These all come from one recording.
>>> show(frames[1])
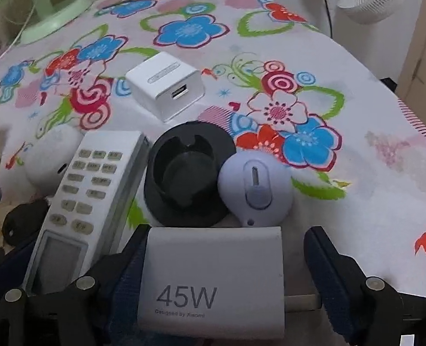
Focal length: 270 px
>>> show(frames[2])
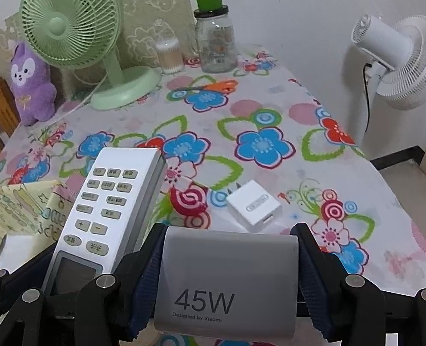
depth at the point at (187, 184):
32.9 cm
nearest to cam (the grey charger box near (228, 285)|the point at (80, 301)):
the point at (80, 301)
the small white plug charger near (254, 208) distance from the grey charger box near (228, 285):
16.6 cm
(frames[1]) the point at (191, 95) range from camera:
18.2 cm
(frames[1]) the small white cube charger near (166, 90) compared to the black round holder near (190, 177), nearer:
the black round holder
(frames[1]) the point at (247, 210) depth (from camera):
12.5 cm
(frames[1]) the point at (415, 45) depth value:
79.6 cm
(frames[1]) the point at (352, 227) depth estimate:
11.9 cm
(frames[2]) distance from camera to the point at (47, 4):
31.5 cm
